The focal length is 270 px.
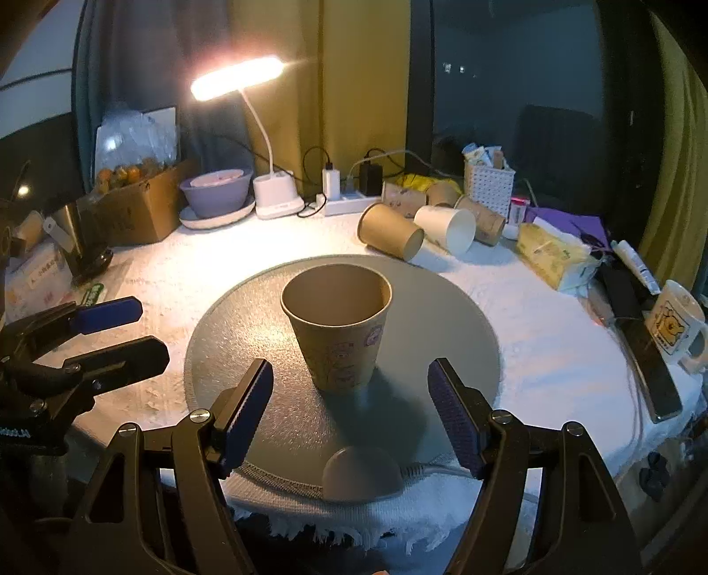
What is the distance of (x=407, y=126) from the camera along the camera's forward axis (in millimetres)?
529

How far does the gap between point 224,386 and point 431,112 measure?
25.64 inches

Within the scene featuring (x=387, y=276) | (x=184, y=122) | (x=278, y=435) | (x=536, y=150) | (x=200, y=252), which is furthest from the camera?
(x=536, y=150)

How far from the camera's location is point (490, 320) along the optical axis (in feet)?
0.89

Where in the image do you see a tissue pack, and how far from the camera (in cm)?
[553,254], 30.2 cm

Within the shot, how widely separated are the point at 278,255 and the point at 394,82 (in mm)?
415

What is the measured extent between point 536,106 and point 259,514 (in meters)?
0.97

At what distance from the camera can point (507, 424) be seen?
65 millimetres

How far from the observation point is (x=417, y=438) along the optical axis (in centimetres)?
17.1

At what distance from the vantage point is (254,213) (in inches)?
21.63

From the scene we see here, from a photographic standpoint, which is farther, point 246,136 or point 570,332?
point 246,136

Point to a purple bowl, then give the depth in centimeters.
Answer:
(217, 190), 45.5 centimeters

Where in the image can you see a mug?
(675, 323)

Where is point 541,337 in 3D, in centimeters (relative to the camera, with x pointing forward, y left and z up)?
(24.3, -21.0, -5.3)

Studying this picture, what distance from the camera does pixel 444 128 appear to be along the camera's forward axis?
1.802 feet

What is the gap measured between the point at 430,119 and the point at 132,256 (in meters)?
0.70

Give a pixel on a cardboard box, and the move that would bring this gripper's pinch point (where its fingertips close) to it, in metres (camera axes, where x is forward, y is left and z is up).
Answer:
(142,208), offset (0.262, 0.399, 0.190)

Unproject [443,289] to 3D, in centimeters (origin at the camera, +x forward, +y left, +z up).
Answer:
(31.6, -11.2, -0.1)

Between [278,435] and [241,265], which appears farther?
[241,265]

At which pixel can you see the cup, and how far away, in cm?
(339, 327), 14.9 cm

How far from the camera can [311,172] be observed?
55.7 centimetres

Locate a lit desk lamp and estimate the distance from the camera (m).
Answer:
(277,197), 0.545 m

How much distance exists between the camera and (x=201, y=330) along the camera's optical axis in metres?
0.26
